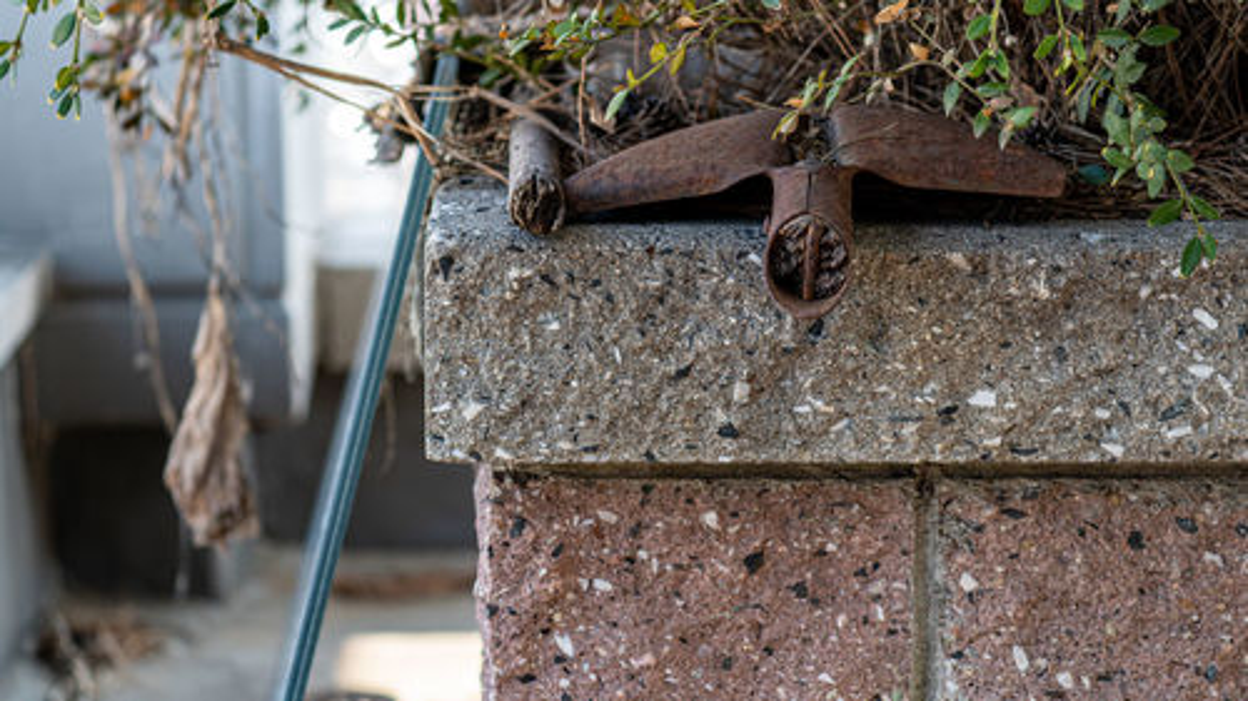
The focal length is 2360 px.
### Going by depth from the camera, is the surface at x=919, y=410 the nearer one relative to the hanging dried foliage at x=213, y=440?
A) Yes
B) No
A

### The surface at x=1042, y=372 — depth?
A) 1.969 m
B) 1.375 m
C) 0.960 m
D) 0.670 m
B

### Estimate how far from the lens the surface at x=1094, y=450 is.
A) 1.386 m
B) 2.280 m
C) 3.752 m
A

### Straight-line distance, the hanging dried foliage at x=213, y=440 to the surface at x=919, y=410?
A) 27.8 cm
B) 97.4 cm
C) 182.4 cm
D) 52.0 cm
B

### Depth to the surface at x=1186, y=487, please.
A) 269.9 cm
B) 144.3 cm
B

